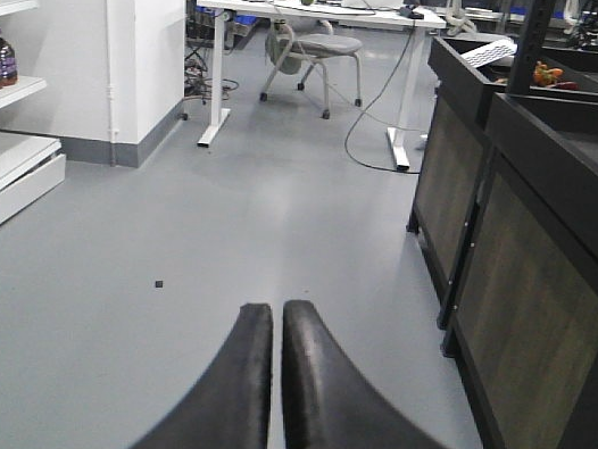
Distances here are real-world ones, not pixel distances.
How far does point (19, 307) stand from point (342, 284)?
3.261 feet

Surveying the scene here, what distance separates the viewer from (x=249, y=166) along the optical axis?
9.175 feet

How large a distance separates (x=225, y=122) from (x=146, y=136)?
768 millimetres

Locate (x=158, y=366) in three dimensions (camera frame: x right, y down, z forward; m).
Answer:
(-0.370, 0.373, 1.484)

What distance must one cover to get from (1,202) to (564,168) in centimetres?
183.5

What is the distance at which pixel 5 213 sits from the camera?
6.667ft

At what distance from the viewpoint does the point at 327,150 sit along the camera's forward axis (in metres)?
3.099

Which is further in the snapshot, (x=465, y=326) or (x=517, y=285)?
(x=465, y=326)

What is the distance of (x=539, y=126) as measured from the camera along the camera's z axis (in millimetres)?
1084

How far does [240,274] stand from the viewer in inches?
75.33

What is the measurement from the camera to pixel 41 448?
1.222 meters

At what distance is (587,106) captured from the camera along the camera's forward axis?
3.784 feet

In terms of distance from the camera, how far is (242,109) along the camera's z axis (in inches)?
144.69

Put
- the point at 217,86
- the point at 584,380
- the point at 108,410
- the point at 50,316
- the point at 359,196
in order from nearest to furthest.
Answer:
the point at 584,380 < the point at 108,410 < the point at 50,316 < the point at 359,196 < the point at 217,86

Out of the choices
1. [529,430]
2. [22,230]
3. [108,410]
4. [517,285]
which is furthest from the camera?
[22,230]

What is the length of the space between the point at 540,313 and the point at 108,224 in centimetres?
156.9

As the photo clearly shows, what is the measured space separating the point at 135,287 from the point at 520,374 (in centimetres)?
114.5

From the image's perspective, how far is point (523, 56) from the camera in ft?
4.202

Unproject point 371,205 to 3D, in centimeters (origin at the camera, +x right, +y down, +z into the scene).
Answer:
(31.5, -8.6, 249.6)

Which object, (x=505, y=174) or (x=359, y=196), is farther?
(x=359, y=196)

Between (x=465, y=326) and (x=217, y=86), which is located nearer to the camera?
(x=465, y=326)

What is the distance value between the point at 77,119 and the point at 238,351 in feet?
8.882

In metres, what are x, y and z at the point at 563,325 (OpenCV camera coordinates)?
(0.454, 0.174, 1.008)
